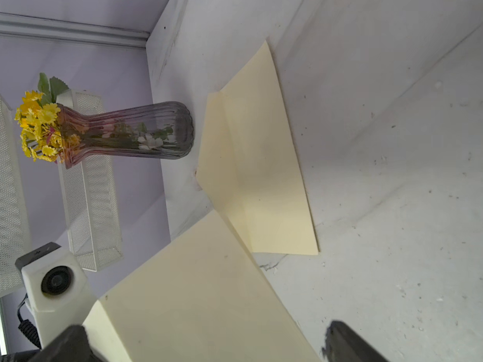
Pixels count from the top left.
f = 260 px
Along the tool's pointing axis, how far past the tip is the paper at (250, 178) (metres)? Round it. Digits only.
0.26
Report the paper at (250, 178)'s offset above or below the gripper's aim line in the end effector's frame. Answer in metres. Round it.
down: 0.06
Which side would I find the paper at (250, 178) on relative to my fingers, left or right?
right
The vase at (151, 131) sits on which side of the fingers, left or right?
left
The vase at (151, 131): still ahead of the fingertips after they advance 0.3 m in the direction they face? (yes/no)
Yes
